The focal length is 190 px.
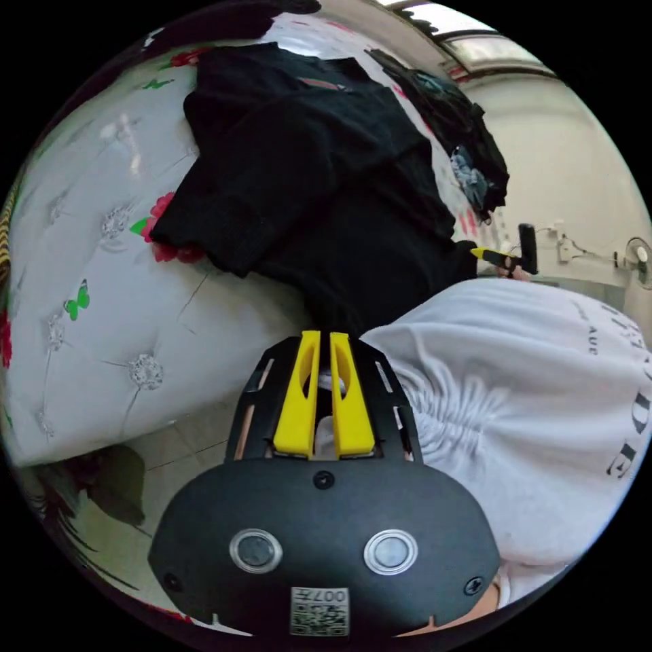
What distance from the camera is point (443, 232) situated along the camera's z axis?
15.93 inches

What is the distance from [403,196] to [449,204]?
1.282ft

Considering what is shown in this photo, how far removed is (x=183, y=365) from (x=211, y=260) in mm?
120

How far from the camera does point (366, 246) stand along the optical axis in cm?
29.1

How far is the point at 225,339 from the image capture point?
19.8cm

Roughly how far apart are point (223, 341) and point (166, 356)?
0.223 ft

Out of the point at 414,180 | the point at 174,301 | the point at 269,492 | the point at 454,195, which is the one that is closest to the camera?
the point at 269,492

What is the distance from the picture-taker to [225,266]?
18.2cm

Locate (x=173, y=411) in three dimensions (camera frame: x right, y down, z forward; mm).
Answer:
(-186, 95, 170)

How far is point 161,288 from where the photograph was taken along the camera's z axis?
0.505 ft

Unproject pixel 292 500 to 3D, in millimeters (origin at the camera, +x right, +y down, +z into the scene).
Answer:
(-11, 48, 41)

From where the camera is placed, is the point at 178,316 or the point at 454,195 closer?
the point at 178,316

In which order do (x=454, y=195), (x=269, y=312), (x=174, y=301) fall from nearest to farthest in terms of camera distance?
(x=174, y=301), (x=269, y=312), (x=454, y=195)

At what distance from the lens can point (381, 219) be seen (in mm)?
302

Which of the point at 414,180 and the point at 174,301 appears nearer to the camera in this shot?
the point at 174,301

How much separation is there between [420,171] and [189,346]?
2.039 feet

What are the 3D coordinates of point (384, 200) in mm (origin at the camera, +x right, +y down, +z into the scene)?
(103, -243, 300)

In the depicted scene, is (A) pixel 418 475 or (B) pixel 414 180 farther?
(B) pixel 414 180

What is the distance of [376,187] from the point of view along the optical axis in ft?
0.93

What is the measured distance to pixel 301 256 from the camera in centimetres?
24.0

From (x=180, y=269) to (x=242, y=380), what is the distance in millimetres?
148

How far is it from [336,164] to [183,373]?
35.2 centimetres

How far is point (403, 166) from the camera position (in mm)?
325
